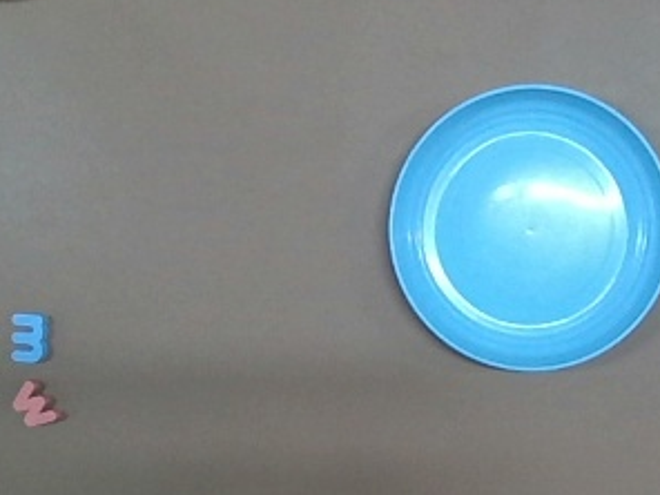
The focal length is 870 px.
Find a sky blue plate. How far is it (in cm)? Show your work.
Pixel: (529, 210)
Edge pixels: (432, 127), (632, 327)
Apparent span = √((632 - 432)² + (327 - 127)²) = 283 px
True span ≈ 19.6 cm
Distance = focal length · true span / apparent span = 870 · 19.6 / 283 = 60.3 cm
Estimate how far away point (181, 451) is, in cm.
64.9
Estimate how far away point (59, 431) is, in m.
0.65
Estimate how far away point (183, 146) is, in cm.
62.6
